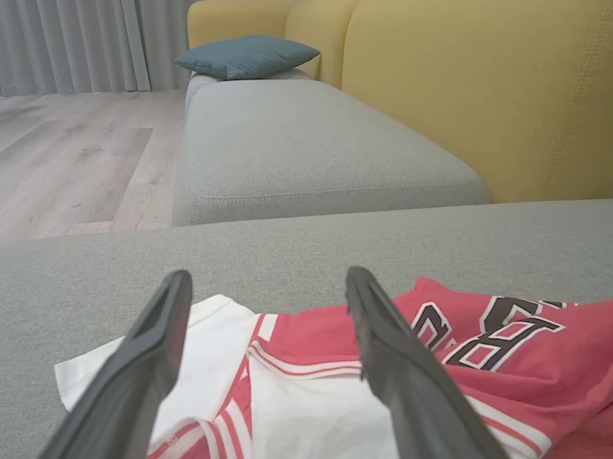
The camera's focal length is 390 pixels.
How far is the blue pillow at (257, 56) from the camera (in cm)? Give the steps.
Real size: about 65.4 cm
Edges: (175, 60), (319, 54)
Apparent size = sqrt((319 - 175)^2 + (60 - 54)^2) = 144 px
Depth = focal length * real size / apparent size = 390 * 65.4 / 144 = 177.1 cm
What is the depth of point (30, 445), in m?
0.223
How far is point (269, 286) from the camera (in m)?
0.341
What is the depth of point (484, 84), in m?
0.743
